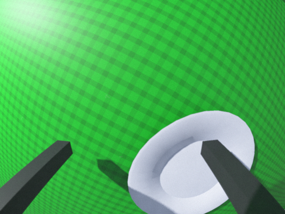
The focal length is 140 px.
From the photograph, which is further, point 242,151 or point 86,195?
point 86,195

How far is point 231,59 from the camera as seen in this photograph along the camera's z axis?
105 mm

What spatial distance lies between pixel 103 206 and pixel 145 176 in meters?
0.09

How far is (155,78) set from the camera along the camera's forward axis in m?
0.11

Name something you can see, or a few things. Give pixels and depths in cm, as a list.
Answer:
- plate [181,166]: 12.0 cm

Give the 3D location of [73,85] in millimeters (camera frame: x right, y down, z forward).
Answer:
(-61, -19, 109)

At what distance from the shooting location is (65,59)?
104mm

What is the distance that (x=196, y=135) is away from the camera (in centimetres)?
10.8

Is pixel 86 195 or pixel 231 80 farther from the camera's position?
pixel 86 195

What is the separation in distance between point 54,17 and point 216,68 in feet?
0.55

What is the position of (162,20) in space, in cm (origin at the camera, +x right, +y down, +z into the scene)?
(1.8, -7.4, 9.9)

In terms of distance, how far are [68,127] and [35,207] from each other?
0.707 ft

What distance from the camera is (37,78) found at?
10.6 centimetres

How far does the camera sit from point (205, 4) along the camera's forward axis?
0.311 feet

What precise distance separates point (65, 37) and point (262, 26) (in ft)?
0.72

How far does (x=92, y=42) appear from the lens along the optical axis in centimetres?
10.2

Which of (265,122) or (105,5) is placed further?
(265,122)

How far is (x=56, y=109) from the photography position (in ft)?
0.37
